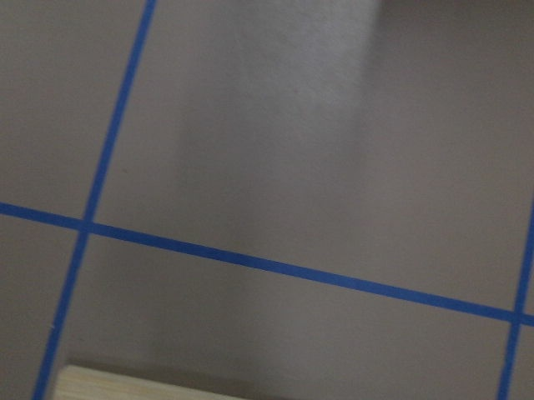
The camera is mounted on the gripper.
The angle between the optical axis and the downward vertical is 5°.
